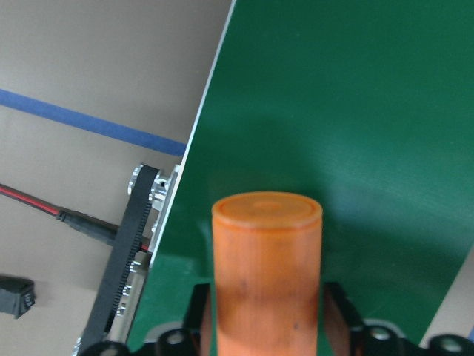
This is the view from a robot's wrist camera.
If I want the fingers aimed exactly at the plain orange cylinder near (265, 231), how do I shift them without going forward?
[A] 0.1 inches to the left and 1.7 inches down [B] 0.1 inches to the left and 1.7 inches up
B
